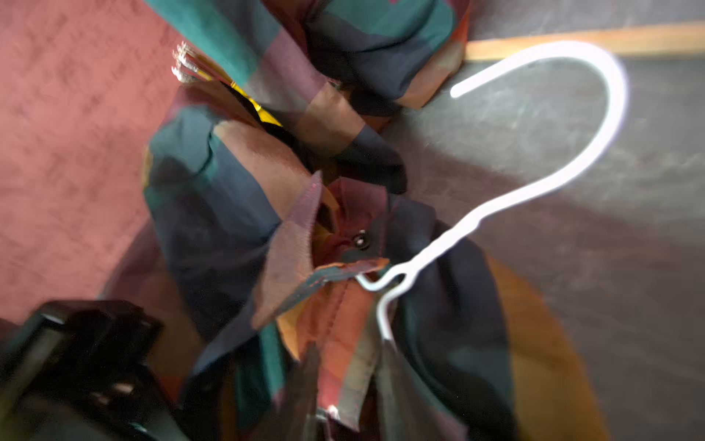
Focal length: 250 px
<question>Taking the point at <354, 352> as the closer one, how much farther is the point at <153, 25>?
1. 54cm 2. 35cm 3. 15cm 4. 23cm</question>
<answer>2</answer>
<question>Of the point at <400, 61> and the point at <560, 350>, which is a longer way from the camera?
1. the point at <560, 350> 2. the point at <400, 61></question>
<answer>2</answer>
<question>camera distance: the point at <426, 58> less than the point at <527, 382>?
1. Yes 2. No</question>
<answer>2</answer>
<question>depth from camera for the point at <552, 89>
1. 23cm 2. 78cm 3. 42cm</question>
<answer>1</answer>
